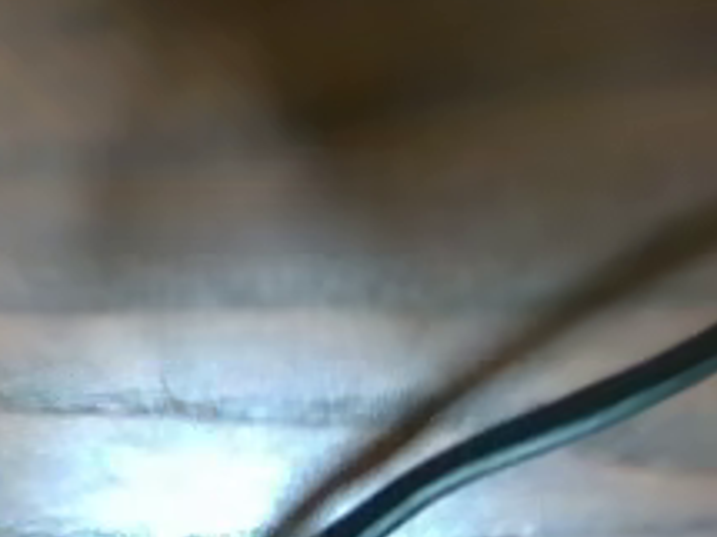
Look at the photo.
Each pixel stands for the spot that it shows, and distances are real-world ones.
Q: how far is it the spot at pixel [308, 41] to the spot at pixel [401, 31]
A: 1.0 cm
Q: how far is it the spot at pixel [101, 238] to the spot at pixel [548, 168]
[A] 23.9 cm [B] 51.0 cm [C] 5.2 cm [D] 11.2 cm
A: C
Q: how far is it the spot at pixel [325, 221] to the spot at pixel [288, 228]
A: 0.4 cm
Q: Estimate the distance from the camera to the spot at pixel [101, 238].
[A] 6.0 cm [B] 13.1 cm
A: B
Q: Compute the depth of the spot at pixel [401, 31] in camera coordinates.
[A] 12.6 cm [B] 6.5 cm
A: A
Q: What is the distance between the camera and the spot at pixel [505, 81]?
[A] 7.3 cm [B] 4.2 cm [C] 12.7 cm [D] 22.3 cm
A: C
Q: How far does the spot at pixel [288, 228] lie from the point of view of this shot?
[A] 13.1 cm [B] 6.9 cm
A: A
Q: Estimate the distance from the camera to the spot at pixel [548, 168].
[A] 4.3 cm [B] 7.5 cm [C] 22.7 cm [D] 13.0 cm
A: D
